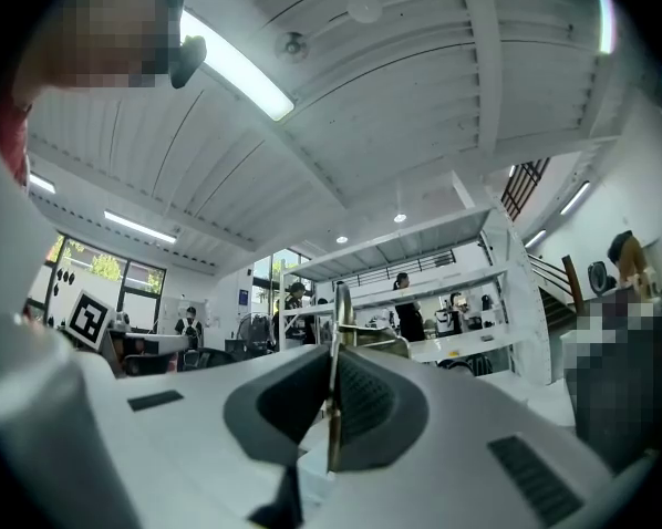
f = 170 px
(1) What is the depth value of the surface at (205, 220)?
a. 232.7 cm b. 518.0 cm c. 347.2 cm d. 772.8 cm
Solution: a
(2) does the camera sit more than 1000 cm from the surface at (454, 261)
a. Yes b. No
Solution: b
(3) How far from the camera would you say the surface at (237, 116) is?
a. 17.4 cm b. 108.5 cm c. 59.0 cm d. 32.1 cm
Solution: b
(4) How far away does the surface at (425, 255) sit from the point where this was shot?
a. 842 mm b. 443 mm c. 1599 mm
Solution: c
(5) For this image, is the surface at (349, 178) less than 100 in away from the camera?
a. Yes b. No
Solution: a
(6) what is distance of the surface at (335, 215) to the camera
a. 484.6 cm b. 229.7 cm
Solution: b
